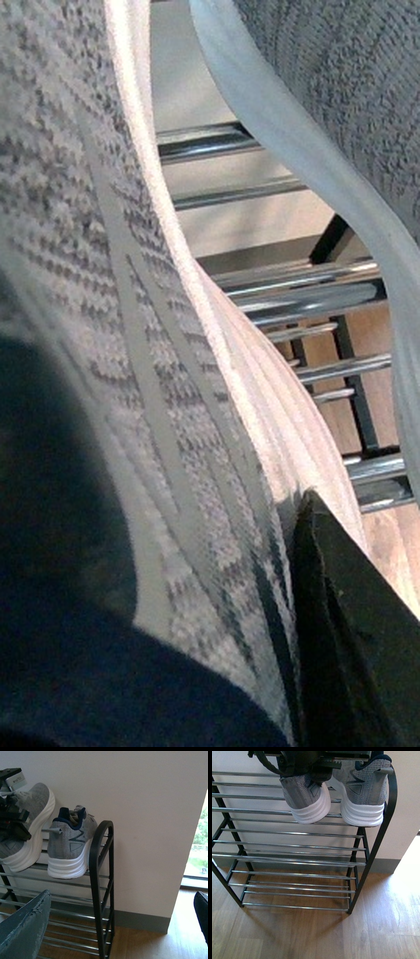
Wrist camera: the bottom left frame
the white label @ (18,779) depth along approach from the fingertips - 27.8 cm
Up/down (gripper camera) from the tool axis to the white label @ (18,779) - Up
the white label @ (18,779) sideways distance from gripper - Left: 17.9 cm
